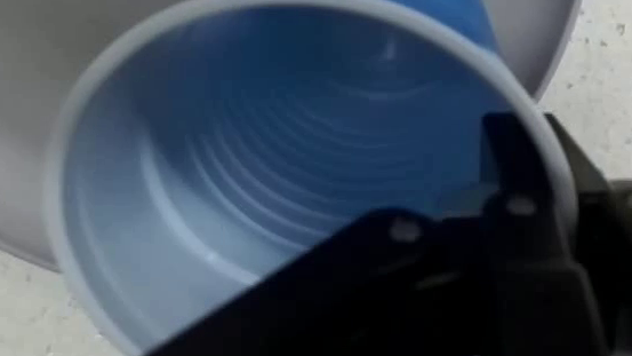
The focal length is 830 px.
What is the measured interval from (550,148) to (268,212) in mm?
85

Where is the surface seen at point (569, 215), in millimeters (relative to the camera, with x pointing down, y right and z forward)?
(6, 40, 130)

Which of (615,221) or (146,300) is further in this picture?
(146,300)

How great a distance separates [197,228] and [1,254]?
6.51 inches

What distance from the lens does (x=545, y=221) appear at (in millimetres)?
118

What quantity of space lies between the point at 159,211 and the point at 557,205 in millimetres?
89

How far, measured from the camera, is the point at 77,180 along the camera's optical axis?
0.532 feet

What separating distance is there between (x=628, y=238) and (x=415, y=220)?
30 mm

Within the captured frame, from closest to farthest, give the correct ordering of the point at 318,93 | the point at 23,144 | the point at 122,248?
the point at 122,248
the point at 318,93
the point at 23,144

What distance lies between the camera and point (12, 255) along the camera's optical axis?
0.306 metres

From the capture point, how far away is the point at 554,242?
112mm

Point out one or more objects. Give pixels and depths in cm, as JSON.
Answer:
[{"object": "cup", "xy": [278, 135], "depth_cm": 21.5}]

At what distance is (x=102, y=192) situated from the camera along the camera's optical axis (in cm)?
17.0

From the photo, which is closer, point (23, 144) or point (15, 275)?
point (23, 144)

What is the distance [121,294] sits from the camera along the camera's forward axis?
170 mm

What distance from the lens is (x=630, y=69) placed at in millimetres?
273

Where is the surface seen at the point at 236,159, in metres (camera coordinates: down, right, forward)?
(-0.005, -0.019, 0.204)

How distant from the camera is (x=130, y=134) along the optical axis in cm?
17.6
